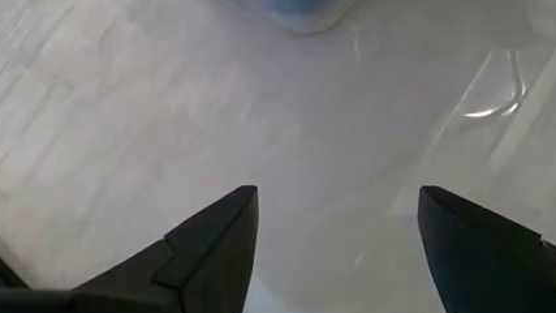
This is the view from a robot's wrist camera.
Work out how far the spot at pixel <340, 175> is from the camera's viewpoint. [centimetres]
23.4 cm

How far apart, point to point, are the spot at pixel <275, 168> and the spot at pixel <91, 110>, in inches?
5.1 in

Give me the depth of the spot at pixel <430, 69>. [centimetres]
23.2 cm

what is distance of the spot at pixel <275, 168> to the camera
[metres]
0.243 m

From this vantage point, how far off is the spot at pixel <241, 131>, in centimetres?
25.2 cm

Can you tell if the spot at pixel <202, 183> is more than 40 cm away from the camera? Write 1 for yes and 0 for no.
0

